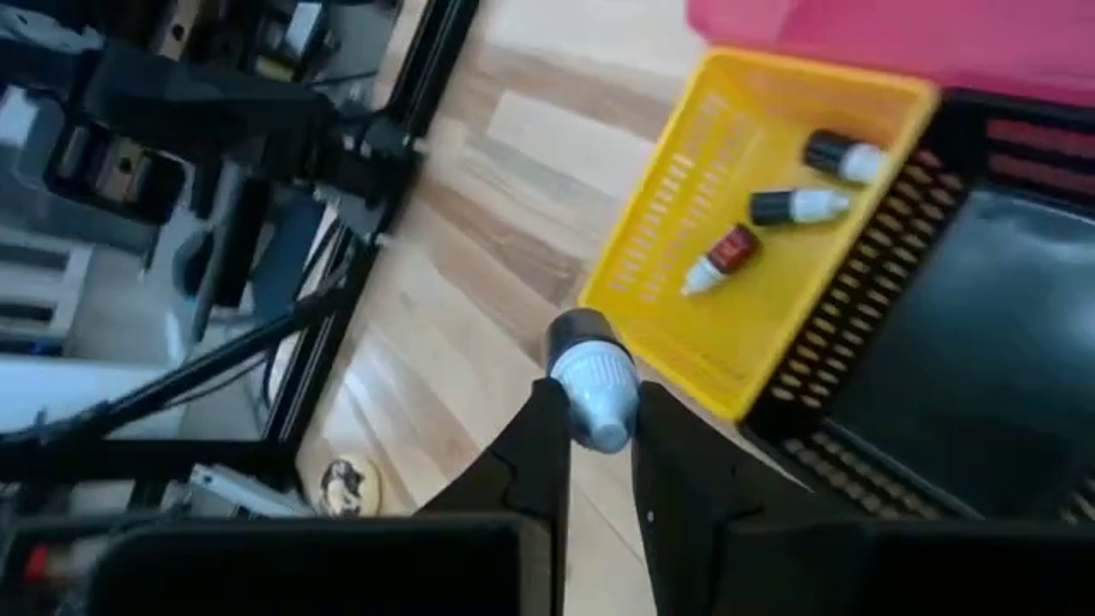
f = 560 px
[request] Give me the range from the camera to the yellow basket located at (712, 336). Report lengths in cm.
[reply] The camera is 31 centimeters from the yellow basket located at (712, 336).
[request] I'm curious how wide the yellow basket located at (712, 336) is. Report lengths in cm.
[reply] That'd be about 15 centimeters.
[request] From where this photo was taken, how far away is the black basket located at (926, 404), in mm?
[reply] The depth is 239 millimeters.
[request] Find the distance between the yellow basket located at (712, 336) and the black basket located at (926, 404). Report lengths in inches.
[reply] ~4 inches
